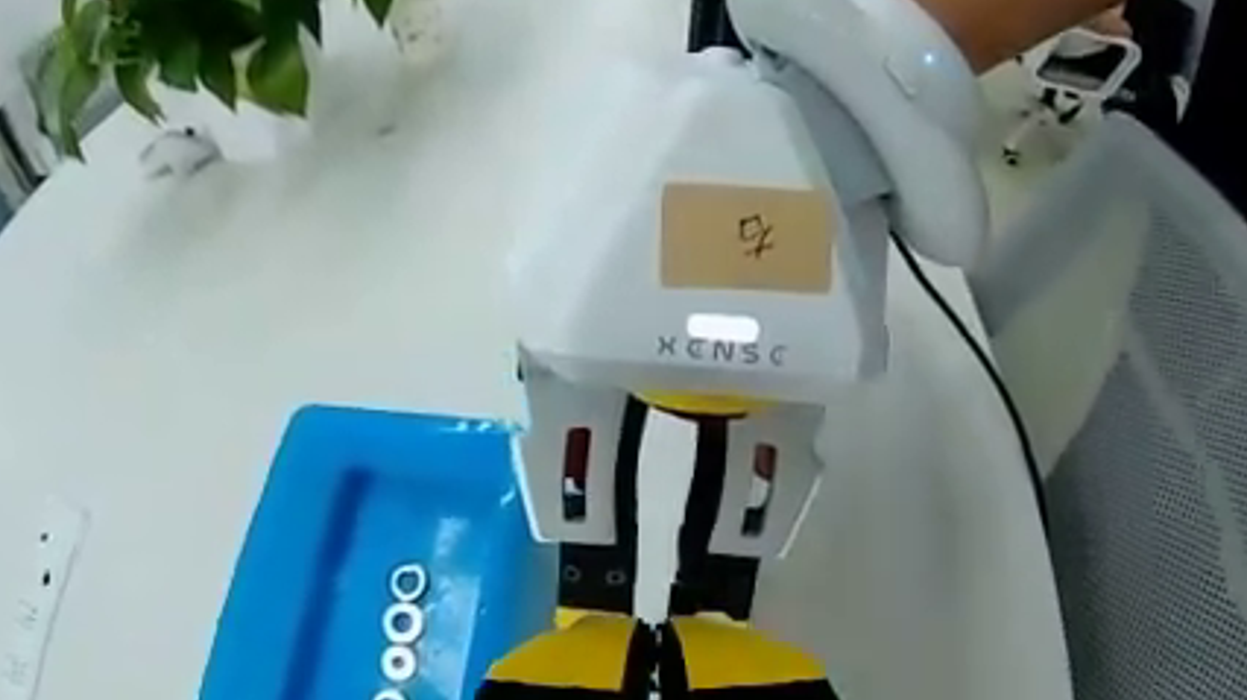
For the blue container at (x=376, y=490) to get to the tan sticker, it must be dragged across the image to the right.
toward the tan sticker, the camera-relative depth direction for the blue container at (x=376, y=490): closer
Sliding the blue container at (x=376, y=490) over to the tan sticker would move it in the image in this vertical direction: up.
